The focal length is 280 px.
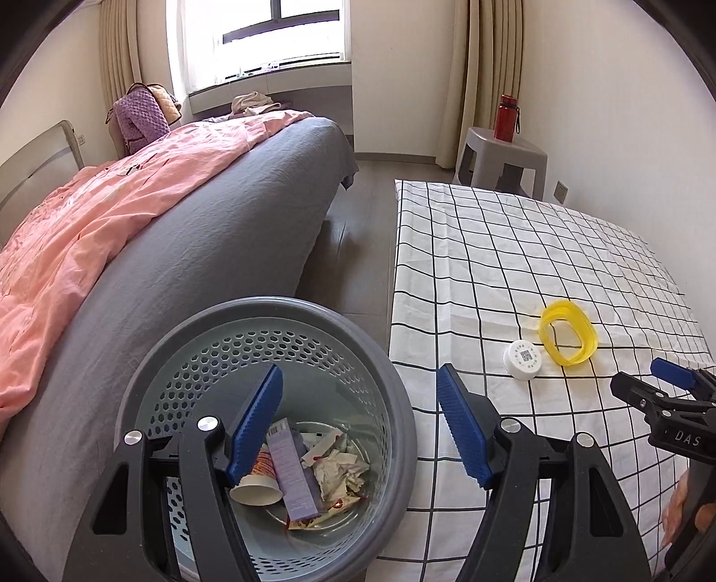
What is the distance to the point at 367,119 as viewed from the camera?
157.8cm

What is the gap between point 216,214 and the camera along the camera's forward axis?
382 millimetres

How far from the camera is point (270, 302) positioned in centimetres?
25.1

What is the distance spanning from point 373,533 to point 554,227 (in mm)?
523

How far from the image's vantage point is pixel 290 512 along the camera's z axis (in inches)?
10.82

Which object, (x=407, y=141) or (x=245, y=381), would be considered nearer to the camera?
(x=245, y=381)

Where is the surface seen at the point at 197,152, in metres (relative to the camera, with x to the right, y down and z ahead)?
(-0.352, -0.332, 0.454)

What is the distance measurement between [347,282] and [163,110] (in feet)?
5.386

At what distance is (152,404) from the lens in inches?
8.23

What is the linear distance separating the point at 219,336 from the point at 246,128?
0.693 metres

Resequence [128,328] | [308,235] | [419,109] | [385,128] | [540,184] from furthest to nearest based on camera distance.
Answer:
1. [385,128]
2. [419,109]
3. [540,184]
4. [308,235]
5. [128,328]

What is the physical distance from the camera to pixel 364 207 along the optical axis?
135.8cm

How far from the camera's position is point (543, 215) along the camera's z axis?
42.3 cm

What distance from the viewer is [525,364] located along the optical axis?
0.212 meters

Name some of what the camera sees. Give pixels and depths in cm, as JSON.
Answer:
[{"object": "grey perforated plastic waste basket", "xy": [375, 358], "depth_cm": 20.4}, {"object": "paper cup", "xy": [257, 485], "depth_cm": 27.9}, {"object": "lilac carton", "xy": [296, 470], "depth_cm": 31.3}]

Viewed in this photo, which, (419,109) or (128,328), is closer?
(128,328)

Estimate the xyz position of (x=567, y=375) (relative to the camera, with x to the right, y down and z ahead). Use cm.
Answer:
(20.9, 7.1, 21.1)

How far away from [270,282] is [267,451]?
30.5cm
